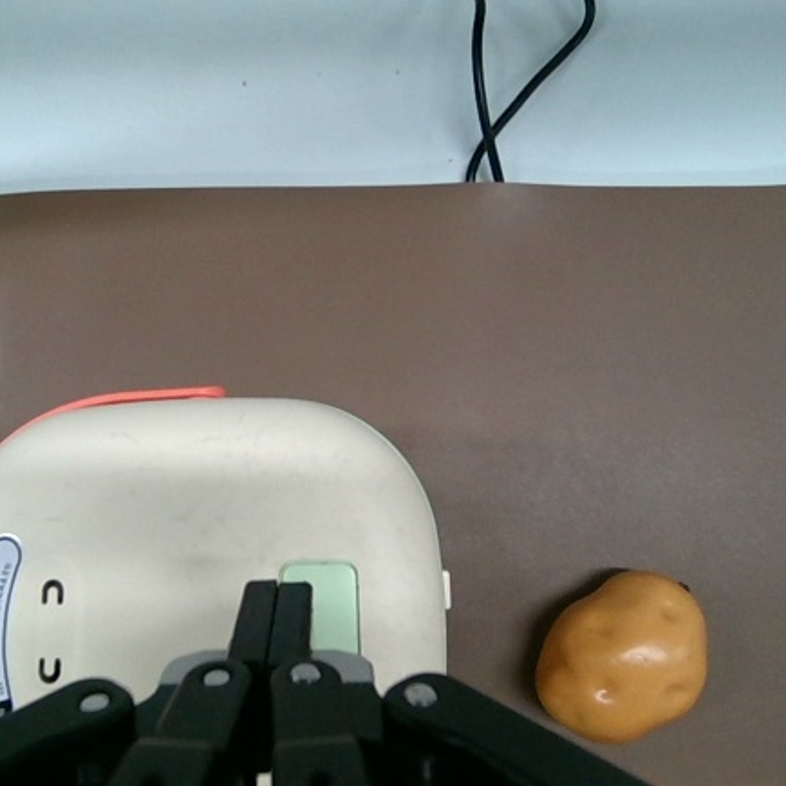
Any idea how wide the brown potato is? No need to be exact. Say it as you would aloud. -> ninety millimetres
What's the depth of the brown potato in this frame? No need to be exact. Say it as you would aloud. -> three hundred twenty-five millimetres
Work out how far the brown potato at (x=624, y=655) is from the rice cooker at (x=177, y=532). No need to be exact. Say it as you would aloud. -> two hundred twenty-five millimetres
